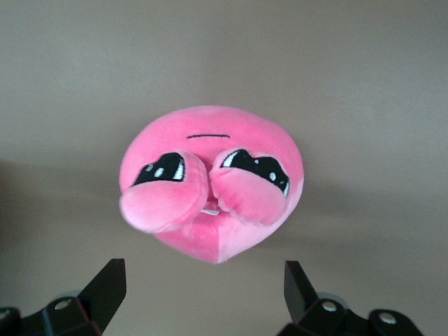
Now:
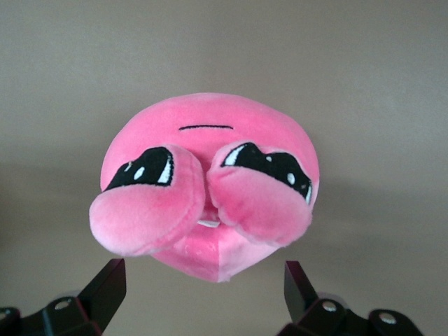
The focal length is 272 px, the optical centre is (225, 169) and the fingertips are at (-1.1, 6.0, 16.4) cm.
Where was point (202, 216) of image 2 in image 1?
[206, 205]
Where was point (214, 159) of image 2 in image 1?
[215, 162]
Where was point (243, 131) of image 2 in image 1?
[238, 139]
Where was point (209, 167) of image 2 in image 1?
[211, 168]
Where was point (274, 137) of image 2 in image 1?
[263, 144]
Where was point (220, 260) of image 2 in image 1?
[220, 243]
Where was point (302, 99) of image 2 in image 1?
[291, 109]
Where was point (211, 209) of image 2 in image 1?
[212, 200]
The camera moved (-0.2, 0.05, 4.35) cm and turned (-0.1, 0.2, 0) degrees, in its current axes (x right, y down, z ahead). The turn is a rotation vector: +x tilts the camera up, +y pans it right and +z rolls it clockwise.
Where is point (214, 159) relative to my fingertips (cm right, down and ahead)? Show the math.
Same point in image 1: (215, 162)
Lens distortion: small
Corrected for the turn = (215, 162) rotated by (0.1, -0.2, 0) degrees = (214, 162)
Shift in y = 162 − 159 = 3 px, too small to triangulate
Depth ≈ 14.7 cm
Right of the camera = (x − centre x) × depth ÷ focal length = (214 − 225) × 14.7 ÷ 272 = -0.6 cm
Down from the camera = (y − centre y) × depth ÷ focal length = (159 − 169) × 14.7 ÷ 272 = -0.5 cm
Offset = (right, down, depth) − fingertips = (-0.6, -0.5, 14.7) − (-1.1, 6.0, 16.4) = (0.5, -6.5, -1.7) cm
Is that point where the fingertips would close? no
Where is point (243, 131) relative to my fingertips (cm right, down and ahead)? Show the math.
Same point in image 1: (238, 139)
Lens distortion: small
Corrected for the turn = (238, 139) rotated by (0.1, -0.2, 0) degrees = (237, 139)
Shift in y = 139 − 131 = 8 px, too small to triangulate
Depth ≈ 17.9 cm
Right of the camera = (x − centre x) × depth ÷ focal length = (243 − 225) × 17.9 ÷ 272 = 1.2 cm
Down from the camera = (y − centre y) × depth ÷ focal length = (131 − 169) × 17.9 ÷ 272 = -2.5 cm
Offset = (right, down, depth) − fingertips = (1.2, -2.5, 17.9) − (-1.1, 6.0, 16.4) = (2.3, -8.5, 1.5) cm
Is that point where the fingertips would close? no
